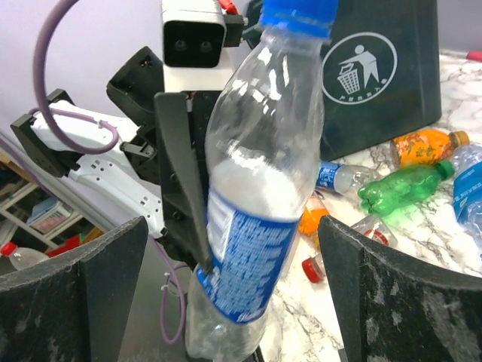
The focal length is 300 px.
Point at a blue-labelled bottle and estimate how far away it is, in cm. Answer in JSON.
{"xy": [263, 136], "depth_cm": 13.0}
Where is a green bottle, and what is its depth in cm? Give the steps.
Location: (407, 186)
Opposite edges: (362, 205), (452, 167)
Size in pixels = sqrt((452 - 362)**2 + (205 - 167)**2) = 98 px
True size ~ 16.0 cm
Distance from the camera = focal length * true size / size in pixels = 300 * 16.0 / 98 = 49.0 cm
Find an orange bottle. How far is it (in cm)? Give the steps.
Location: (427, 146)
Opposite edges: (428, 130), (432, 163)
Size in pixels = sqrt((432 - 428)**2 + (163 - 130)**2) = 33 px
True size ~ 6.0 cm
Distance from the camera = focal length * true size / size in pixels = 300 * 6.0 / 33 = 54.5 cm
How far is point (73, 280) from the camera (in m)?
0.085
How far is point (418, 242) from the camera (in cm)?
45.2
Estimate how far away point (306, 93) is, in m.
0.125
